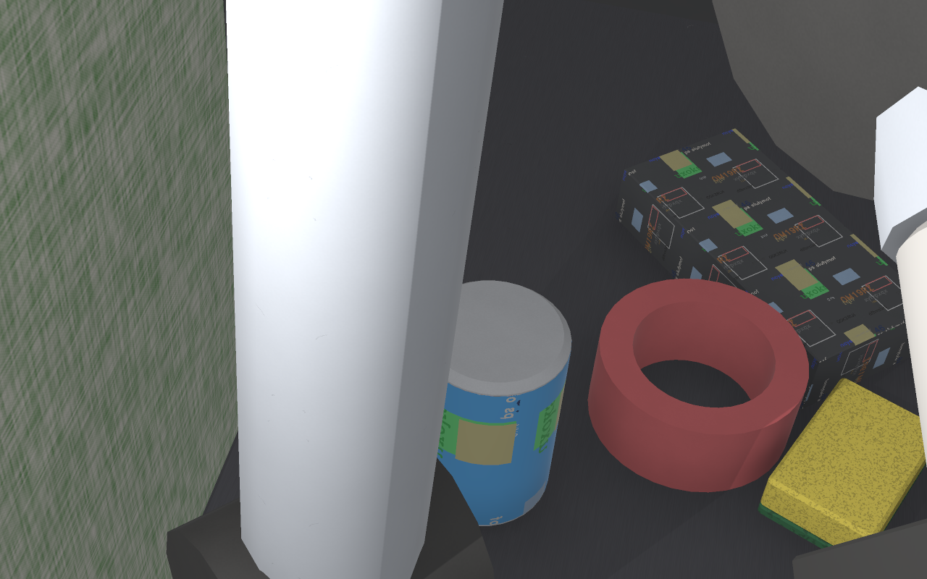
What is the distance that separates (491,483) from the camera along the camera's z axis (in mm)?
701

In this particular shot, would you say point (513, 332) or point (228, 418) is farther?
point (228, 418)

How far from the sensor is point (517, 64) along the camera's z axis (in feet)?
3.315

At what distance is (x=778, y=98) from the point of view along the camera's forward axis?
1.181ft

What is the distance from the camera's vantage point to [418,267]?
1.321 feet

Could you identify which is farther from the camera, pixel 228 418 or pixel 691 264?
pixel 228 418

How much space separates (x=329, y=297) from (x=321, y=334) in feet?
0.056

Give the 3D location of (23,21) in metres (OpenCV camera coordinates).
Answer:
(-0.247, -0.150, 0.804)

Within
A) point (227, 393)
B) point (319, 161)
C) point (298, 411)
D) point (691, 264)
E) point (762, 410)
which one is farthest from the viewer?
point (227, 393)

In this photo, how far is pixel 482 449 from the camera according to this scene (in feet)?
2.236

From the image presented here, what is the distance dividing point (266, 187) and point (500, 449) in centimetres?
32.4

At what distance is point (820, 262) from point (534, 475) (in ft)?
0.761

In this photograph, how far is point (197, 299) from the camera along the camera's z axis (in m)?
1.252

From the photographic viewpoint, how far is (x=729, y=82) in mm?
1013

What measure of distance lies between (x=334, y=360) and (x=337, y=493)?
6.9 cm

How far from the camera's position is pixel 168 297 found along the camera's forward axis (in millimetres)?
1168

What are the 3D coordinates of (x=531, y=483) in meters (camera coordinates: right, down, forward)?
(0.034, 0.097, 0.717)
